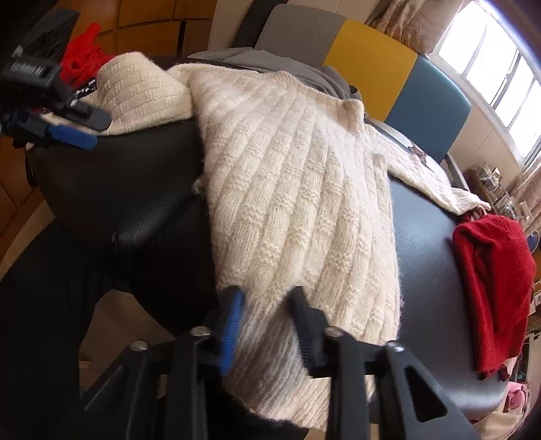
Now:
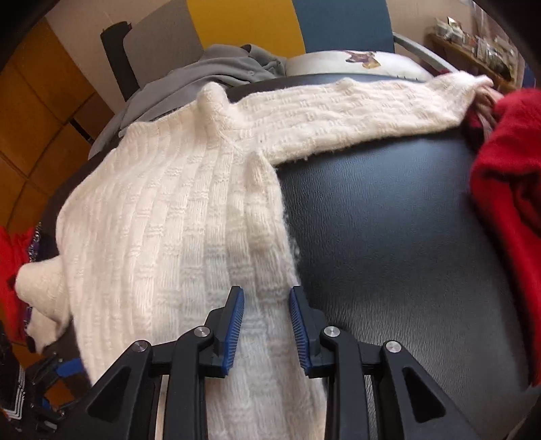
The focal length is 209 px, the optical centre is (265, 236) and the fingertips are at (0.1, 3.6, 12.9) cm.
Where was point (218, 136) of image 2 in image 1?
[357, 131]
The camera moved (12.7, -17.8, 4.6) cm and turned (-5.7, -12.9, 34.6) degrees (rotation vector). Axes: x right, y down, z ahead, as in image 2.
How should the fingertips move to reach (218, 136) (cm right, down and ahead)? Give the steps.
Match in image 1: (357, 131)
Lens distortion: too large to triangulate
Estimated depth ≈ 21.4 cm
Right of the camera ≈ -5.3 cm
Down from the camera ≈ -11.4 cm
From the fingertips = (right, down, depth) - fingertips = (-5.3, -11.4, 21.4) - (0.1, 3.6, 12.9) = (-5.4, -15.0, 8.5) cm
Between the fingers? no
